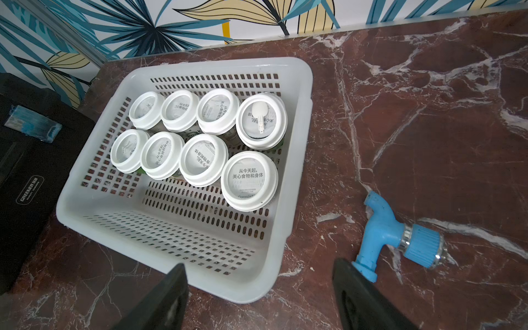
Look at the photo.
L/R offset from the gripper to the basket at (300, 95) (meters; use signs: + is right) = +0.05
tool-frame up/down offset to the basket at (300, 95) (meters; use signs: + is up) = +0.06
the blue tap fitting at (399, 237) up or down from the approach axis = down
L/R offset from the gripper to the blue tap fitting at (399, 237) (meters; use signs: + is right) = +0.16
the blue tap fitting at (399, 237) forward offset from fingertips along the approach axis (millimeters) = 88
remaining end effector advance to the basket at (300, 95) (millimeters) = 167
